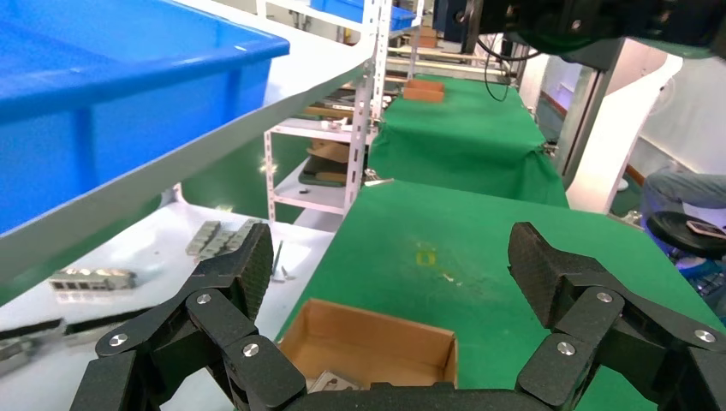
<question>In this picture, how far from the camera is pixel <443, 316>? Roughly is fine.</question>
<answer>Around 20in</answer>
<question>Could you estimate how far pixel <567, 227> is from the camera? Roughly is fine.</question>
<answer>Around 30in</answer>
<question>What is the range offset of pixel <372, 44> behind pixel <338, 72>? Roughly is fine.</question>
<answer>Around 6in</answer>
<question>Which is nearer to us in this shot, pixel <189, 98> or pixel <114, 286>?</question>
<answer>Pixel <189, 98></answer>
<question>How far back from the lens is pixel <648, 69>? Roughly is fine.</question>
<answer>Around 59in</answer>
